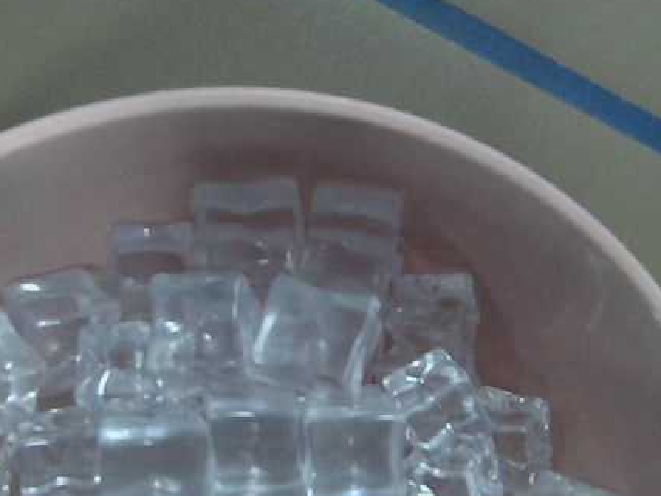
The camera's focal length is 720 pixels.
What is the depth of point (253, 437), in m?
0.158
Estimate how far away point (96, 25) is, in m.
0.208
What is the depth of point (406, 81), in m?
0.221
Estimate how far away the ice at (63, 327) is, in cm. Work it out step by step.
True size ≈ 2.3 cm
Edge pixels: (29, 342), (119, 304)
Apparent size = √((119 − 29)² + (342 − 304)²) = 98 px
Distance = focal length × true size ÷ apparent size = 720 × 2.3 ÷ 98 = 16.9 cm
